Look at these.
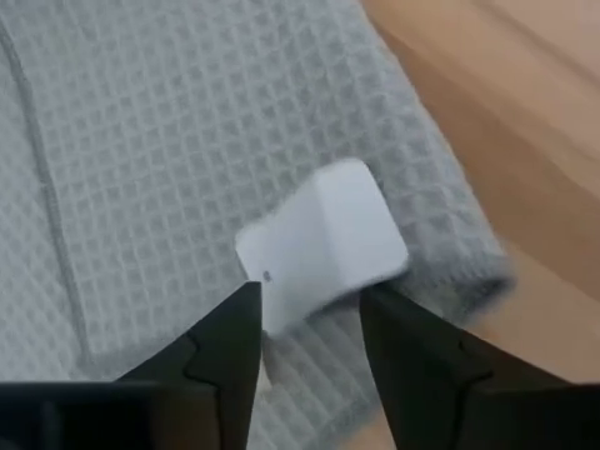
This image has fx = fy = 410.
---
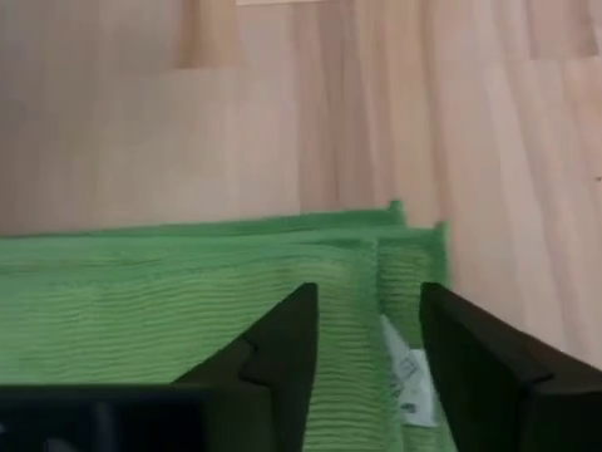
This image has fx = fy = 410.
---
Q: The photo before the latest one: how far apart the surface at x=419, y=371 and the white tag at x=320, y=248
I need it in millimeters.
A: 43 millimetres
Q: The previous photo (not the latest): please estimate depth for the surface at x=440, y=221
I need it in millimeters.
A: 105 millimetres
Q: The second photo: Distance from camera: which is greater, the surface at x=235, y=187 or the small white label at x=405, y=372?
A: the surface at x=235, y=187
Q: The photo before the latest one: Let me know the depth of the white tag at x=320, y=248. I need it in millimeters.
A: 109 millimetres
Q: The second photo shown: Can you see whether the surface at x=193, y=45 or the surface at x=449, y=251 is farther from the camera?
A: the surface at x=193, y=45
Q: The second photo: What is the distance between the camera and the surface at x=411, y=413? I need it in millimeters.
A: 124 millimetres
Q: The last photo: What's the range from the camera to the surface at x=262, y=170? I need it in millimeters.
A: 149 millimetres
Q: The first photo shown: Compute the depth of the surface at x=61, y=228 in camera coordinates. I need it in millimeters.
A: 149 millimetres
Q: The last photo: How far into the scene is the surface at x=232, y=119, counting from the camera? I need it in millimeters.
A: 154 millimetres
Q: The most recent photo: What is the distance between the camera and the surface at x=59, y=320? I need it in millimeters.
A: 142 millimetres
